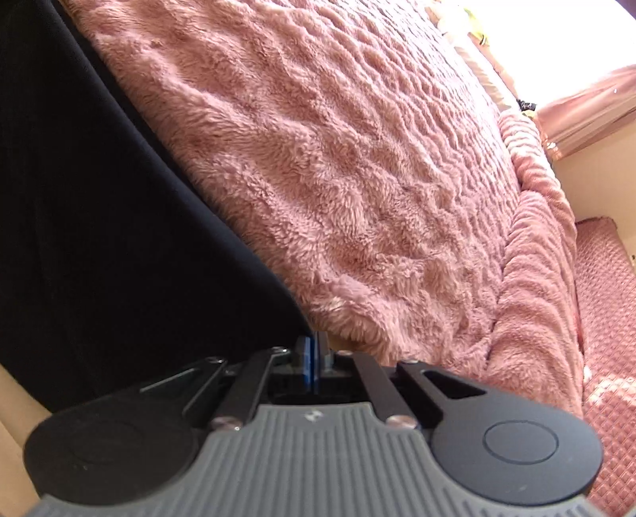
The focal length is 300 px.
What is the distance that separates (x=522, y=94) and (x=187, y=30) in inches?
96.81

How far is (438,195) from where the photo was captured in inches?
14.90

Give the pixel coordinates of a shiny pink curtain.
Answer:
(588, 107)

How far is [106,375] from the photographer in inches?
5.77

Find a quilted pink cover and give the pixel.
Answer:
[608,318]

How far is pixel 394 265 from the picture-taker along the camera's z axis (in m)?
0.287

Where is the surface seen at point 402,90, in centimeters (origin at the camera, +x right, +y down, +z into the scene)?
(16.8, -33.9, 48.3)

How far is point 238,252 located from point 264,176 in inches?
2.91

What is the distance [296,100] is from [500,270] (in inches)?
18.12

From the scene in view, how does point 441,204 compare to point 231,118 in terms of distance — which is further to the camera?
point 441,204

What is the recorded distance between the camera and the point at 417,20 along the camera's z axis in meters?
1.038

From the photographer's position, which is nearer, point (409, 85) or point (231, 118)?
point (231, 118)

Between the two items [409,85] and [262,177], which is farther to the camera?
[409,85]

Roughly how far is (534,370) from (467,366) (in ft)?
0.271

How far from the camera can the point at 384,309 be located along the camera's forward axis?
251 millimetres

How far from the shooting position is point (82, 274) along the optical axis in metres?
0.154

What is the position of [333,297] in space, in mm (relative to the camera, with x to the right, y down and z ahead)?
(15, 26, 249)

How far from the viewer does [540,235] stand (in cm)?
49.9

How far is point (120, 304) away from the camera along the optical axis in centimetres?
16.6
